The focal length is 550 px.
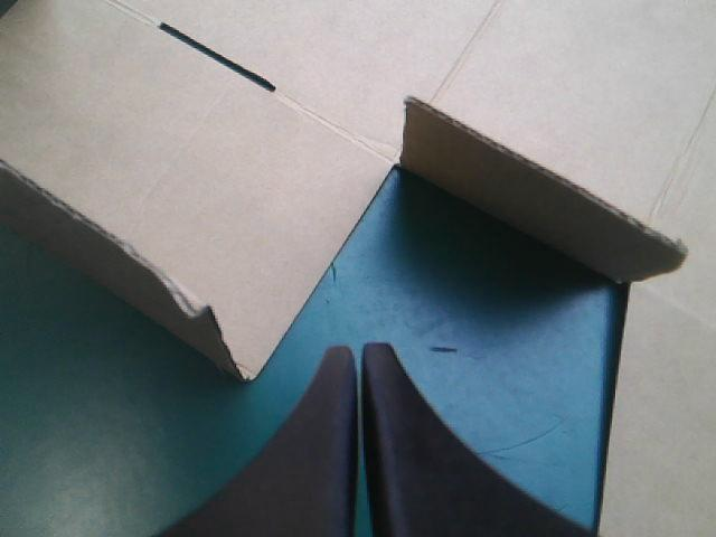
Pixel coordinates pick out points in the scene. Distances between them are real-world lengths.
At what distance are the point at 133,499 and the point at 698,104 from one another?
11.03 inches

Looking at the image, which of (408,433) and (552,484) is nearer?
(408,433)

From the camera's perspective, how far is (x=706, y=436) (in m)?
0.208

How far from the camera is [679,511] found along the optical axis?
20.0 cm

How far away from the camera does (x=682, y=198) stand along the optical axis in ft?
0.777

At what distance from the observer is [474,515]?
0.199 ft

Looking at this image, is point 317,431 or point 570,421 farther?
point 570,421

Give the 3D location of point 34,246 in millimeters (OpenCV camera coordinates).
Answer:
(-120, 2, 211)

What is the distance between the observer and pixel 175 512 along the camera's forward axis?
0.188 metres

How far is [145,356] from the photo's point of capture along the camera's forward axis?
7.95 inches

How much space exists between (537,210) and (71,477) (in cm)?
18.8

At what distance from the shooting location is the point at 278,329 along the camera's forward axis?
208 millimetres

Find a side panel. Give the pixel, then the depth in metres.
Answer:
(224, 190), 0.223 metres

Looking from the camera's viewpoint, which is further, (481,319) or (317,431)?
(481,319)

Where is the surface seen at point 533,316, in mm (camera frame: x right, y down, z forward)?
(70, 29, 217)

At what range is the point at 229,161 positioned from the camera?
0.744ft

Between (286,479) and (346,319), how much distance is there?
0.141 meters

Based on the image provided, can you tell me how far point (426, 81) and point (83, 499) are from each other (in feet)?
0.681
